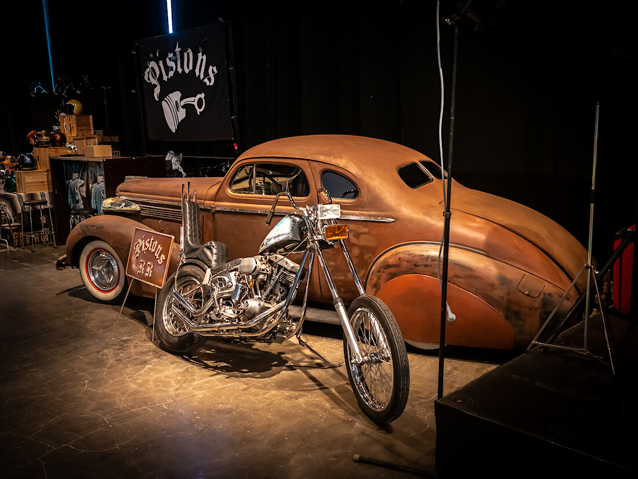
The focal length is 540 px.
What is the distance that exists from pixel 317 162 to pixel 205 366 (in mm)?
1747

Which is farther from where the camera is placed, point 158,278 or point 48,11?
point 48,11

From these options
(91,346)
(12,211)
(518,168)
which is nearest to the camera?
(91,346)

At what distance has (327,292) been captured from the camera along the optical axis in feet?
13.9

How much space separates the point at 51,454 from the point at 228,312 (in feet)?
4.21

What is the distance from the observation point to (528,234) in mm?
3744

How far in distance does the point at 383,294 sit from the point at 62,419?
218 centimetres

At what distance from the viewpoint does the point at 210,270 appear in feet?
12.8

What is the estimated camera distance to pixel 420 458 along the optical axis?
2.73 m

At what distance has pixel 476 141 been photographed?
207 inches

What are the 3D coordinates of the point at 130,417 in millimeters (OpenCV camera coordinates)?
(-1110, 1047, 3182)

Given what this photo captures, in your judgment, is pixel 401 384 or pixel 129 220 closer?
pixel 401 384

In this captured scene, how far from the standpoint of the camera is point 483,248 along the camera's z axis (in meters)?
3.62

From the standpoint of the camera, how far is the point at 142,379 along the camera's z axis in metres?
3.68

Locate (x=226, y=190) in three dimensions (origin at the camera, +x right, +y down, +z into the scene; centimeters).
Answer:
(-80, -43, 468)

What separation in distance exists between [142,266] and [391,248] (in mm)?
2211

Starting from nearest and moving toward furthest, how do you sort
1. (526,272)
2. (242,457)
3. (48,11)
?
(242,457)
(526,272)
(48,11)

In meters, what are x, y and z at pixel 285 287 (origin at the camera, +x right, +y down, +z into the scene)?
(-0.22, 0.32, 3.63)

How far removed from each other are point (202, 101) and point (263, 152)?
11.5 ft

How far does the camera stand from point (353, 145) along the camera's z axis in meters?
4.35

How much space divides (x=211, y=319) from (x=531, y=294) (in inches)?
83.8

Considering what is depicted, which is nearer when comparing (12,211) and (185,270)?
(185,270)

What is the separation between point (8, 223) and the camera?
781 centimetres
